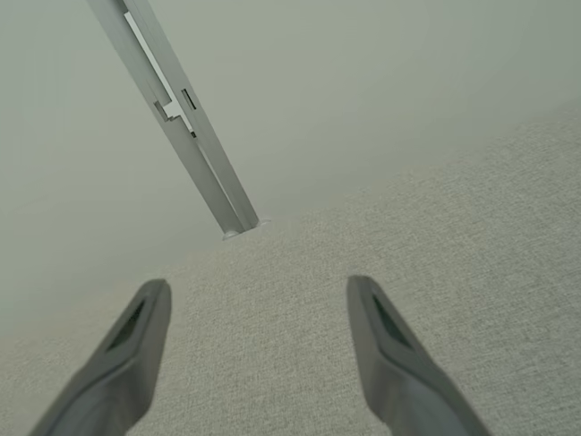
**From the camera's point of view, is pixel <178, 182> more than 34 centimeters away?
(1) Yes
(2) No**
1

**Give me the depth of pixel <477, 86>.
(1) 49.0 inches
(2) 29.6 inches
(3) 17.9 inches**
2

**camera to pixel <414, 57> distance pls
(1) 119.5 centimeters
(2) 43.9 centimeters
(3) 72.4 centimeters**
3

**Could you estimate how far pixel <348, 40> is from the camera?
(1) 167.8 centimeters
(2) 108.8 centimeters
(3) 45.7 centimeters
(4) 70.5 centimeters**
4

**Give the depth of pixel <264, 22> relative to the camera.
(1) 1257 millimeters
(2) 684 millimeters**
2

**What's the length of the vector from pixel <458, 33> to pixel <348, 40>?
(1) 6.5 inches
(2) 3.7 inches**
1

